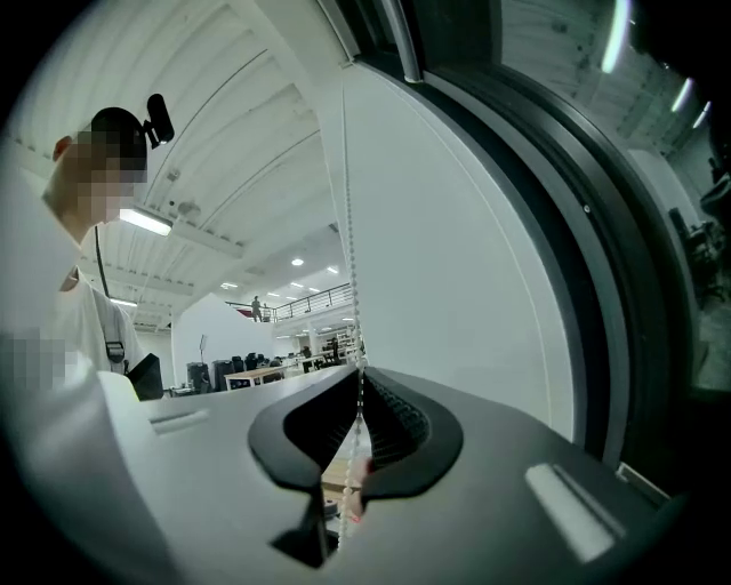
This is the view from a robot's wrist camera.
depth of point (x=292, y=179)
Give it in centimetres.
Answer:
137.9
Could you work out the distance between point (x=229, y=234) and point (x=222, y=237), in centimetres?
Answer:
10.0
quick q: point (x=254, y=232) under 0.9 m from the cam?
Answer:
No
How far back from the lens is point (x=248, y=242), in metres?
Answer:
1.969
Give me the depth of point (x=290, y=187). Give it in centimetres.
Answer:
145.1
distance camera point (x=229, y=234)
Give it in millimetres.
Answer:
1754
